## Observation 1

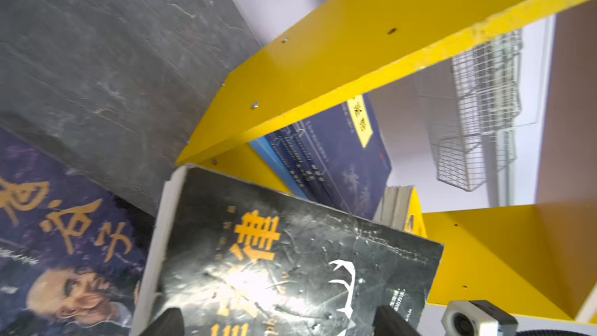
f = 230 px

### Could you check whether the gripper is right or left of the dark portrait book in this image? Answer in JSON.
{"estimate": "right"}

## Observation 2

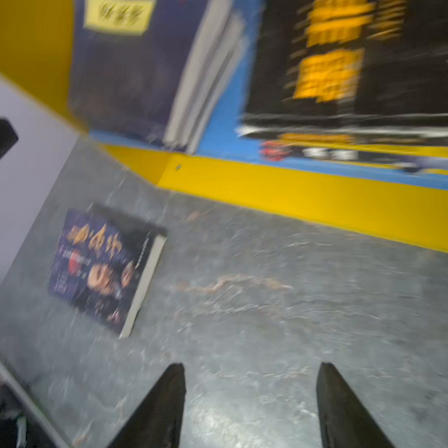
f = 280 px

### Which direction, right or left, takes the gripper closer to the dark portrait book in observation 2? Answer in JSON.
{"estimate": "left"}

